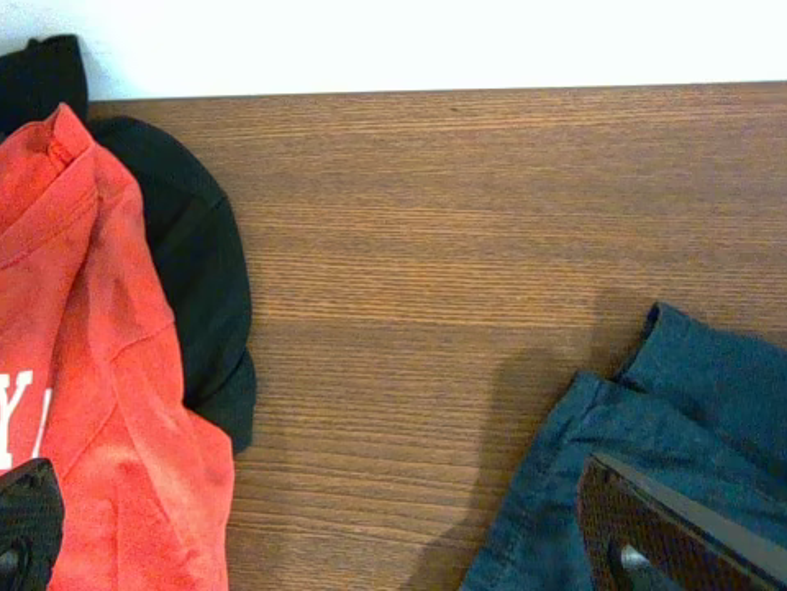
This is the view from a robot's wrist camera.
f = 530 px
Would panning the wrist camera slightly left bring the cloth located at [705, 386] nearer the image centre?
no
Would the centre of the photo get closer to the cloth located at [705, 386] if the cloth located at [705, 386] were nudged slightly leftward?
yes
